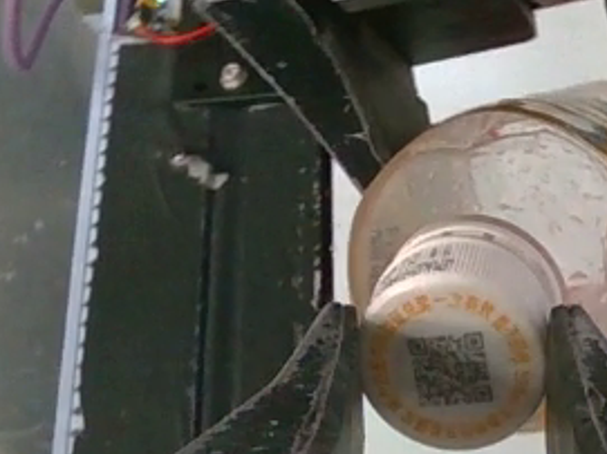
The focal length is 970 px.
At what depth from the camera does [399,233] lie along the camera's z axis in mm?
170

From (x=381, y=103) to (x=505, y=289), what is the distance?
0.397 feet

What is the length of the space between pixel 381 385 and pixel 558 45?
0.422 m

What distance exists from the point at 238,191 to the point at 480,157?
359 millimetres

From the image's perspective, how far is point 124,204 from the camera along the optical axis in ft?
1.742

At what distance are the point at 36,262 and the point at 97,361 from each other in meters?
0.067

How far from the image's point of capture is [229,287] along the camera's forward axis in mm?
501

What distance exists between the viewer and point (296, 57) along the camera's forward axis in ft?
0.721

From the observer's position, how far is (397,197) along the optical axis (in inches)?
6.79

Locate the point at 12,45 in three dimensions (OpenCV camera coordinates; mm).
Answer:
(-163, -105, 585)

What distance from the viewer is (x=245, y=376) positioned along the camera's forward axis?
480 millimetres

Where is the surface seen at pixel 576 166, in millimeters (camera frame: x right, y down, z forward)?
(50, -11, 172)

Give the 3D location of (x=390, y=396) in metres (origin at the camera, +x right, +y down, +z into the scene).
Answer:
(0.013, 0.025, 0.141)

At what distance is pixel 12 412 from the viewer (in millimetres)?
497

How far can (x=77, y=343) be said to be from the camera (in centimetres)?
50.6

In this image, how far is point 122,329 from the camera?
502 millimetres

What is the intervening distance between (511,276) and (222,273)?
37.5cm

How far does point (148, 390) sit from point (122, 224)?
92 millimetres
